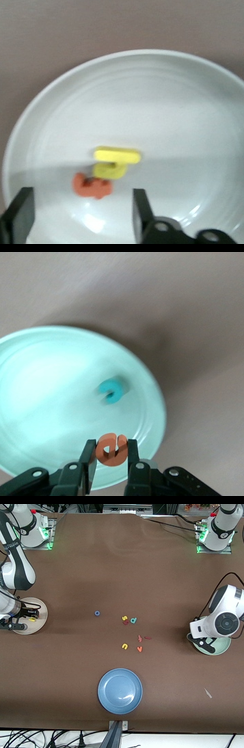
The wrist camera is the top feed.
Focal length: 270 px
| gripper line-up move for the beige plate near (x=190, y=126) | right by 76 millimetres, up by 41 millimetres |
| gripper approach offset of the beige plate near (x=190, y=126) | 35 millimetres |
